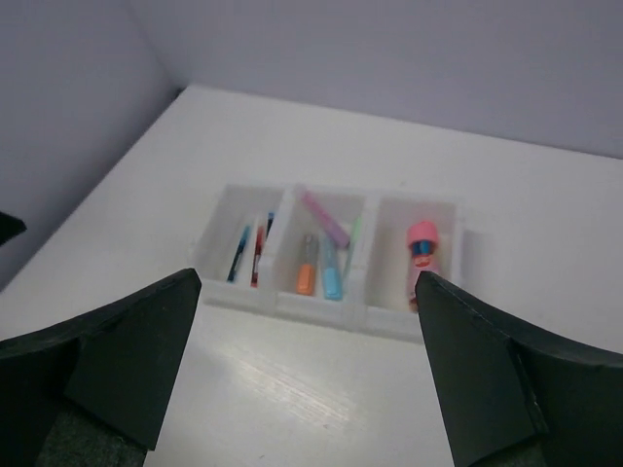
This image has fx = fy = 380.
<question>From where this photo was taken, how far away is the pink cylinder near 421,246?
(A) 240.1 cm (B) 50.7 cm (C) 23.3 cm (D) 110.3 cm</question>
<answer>(B)</answer>
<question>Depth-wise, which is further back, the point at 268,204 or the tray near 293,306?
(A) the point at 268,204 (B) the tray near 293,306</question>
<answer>(A)</answer>
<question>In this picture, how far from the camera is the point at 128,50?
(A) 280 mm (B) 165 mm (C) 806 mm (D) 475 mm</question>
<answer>(C)</answer>
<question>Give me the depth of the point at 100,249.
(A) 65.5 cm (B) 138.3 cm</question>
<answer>(A)</answer>
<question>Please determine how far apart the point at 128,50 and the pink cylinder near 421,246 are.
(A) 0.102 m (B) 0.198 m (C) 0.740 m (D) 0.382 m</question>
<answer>(C)</answer>
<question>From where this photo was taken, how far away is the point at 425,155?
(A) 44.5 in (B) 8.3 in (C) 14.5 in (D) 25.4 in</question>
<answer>(D)</answer>
